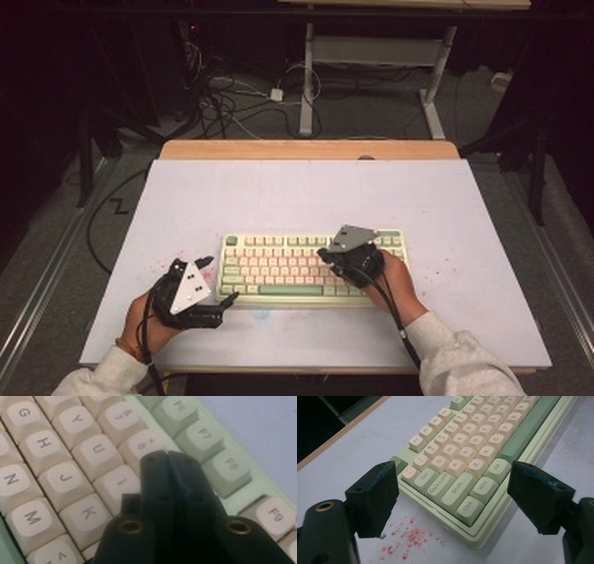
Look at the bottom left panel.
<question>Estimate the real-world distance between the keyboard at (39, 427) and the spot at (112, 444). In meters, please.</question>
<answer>Approximately 0.034 meters.</answer>
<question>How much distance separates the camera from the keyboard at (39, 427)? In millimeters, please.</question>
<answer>Approximately 138 millimeters.</answer>
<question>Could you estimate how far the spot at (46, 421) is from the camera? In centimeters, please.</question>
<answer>Approximately 14.2 centimeters.</answer>
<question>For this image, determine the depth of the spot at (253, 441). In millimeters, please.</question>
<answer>Approximately 204 millimeters.</answer>
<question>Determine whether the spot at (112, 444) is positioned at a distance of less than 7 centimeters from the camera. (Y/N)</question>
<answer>N.</answer>
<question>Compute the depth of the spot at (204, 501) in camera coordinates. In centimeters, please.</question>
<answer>Approximately 8.1 centimeters.</answer>
